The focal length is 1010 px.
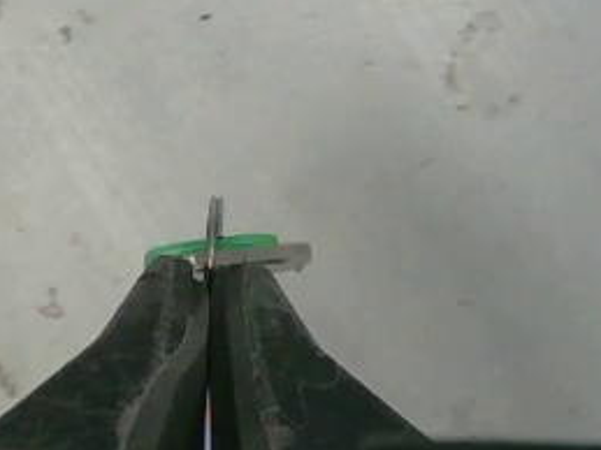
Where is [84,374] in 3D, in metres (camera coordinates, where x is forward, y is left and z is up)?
(0.095, 0.020, -0.014)

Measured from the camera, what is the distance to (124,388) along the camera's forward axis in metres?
0.092

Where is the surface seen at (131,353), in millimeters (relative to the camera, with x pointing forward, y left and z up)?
(100, 17, -13)

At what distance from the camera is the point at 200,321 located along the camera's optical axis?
0.366 feet

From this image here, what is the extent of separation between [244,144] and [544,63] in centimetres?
7.5

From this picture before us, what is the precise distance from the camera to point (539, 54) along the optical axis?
246 millimetres

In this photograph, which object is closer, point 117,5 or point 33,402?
point 33,402

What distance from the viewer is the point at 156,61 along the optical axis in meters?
0.251

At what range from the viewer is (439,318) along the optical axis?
0.844 ft

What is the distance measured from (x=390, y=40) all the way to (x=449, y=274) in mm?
60

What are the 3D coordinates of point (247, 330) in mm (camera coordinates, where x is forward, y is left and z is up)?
(108, 6, -11)

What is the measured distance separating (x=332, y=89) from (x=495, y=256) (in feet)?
0.188

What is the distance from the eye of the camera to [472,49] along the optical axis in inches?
9.70

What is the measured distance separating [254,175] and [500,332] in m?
0.073

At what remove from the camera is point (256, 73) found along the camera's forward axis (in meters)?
0.250

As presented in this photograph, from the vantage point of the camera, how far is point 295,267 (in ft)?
0.840

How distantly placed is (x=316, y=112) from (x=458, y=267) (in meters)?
0.052

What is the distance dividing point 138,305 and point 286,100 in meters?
0.141

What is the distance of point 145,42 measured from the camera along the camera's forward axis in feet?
0.822
